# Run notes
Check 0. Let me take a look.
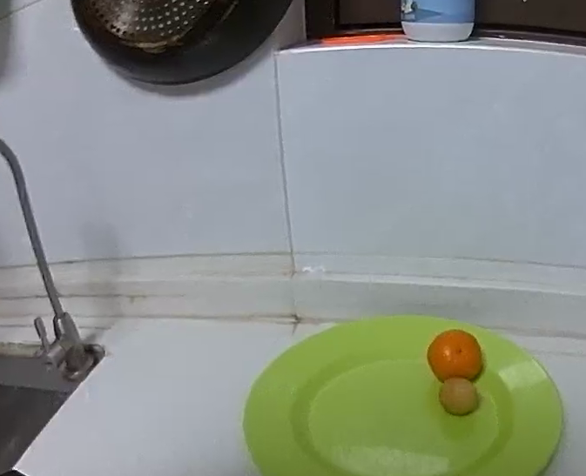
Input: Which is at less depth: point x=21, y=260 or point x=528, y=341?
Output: point x=528, y=341
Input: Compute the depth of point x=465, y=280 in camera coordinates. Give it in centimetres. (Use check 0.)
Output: 44.0
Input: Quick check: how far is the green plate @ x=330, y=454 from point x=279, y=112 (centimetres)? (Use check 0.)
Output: 27.5
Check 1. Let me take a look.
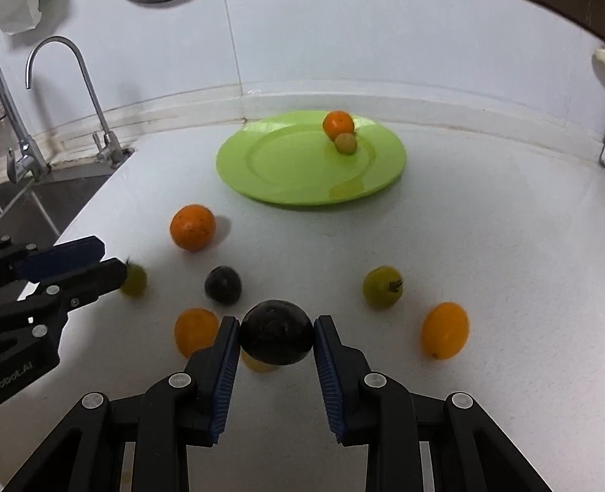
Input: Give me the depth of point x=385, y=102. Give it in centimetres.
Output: 39.2
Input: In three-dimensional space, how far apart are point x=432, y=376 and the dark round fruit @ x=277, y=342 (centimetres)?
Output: 11.9
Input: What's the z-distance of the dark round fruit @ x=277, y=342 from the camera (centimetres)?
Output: 10.2
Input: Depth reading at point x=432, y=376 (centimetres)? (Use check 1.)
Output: 16.2
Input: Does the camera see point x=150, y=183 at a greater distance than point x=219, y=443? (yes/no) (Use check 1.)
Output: Yes
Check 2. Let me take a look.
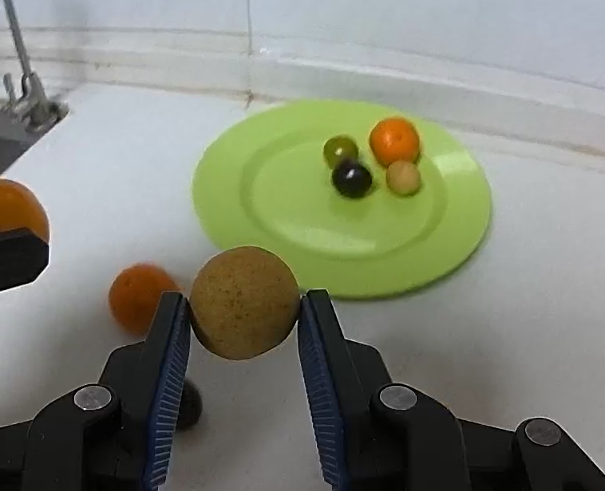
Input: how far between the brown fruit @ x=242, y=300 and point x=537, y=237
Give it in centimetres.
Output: 29.5
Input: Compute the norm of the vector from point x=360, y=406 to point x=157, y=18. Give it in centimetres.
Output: 47.4
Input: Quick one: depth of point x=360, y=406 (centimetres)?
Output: 8.0
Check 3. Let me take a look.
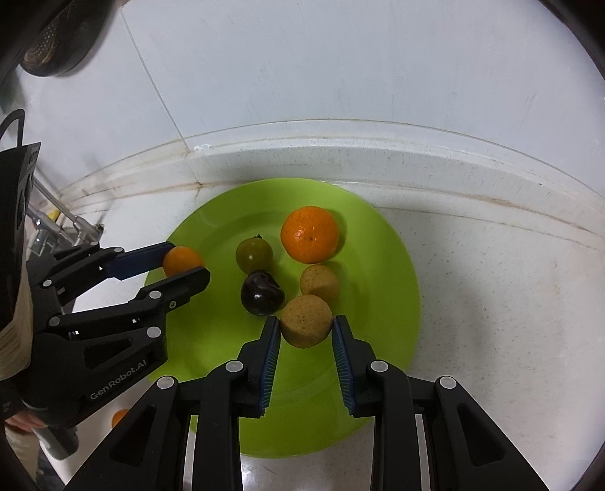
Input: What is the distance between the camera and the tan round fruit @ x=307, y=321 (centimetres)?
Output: 10.7
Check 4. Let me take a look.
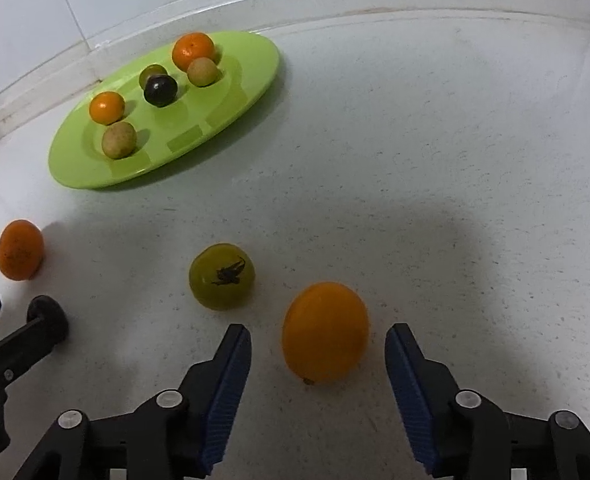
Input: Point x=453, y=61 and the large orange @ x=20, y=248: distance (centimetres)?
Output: 35.4
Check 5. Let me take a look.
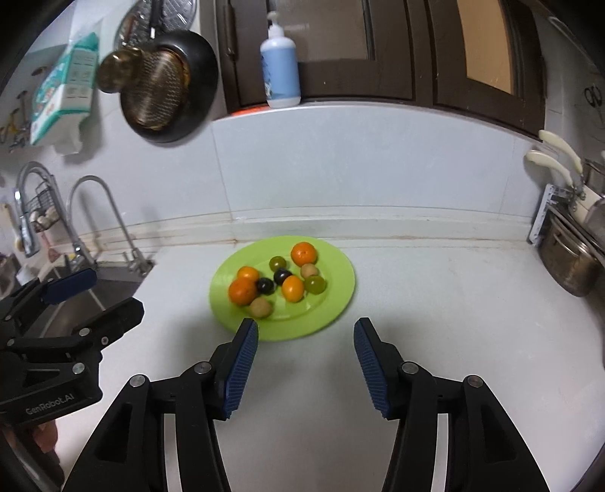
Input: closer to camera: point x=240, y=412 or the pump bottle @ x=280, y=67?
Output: point x=240, y=412
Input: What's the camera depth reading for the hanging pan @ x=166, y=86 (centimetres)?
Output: 24.3
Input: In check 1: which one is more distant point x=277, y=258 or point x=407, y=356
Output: point x=277, y=258
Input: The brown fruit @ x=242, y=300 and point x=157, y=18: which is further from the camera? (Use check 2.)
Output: point x=157, y=18
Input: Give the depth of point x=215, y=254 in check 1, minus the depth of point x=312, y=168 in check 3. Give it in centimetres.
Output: 3.7
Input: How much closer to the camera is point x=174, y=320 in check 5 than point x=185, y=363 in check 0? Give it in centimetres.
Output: 15.1
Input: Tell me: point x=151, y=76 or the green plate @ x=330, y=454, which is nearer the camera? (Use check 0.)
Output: green plate @ x=330, y=454
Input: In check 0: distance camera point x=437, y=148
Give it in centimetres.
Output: 41.5
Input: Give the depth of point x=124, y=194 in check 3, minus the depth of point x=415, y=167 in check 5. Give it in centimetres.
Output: -7.3
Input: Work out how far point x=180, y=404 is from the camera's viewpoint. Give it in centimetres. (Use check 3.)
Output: 5.8
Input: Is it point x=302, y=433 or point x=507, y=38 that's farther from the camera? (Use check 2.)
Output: point x=507, y=38
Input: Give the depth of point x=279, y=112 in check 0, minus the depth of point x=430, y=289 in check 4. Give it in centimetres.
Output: 30.1
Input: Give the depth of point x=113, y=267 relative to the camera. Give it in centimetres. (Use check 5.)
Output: 46.4
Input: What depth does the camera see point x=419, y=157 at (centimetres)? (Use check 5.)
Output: 33.7
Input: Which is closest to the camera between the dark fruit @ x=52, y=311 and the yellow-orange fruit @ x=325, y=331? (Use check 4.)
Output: yellow-orange fruit
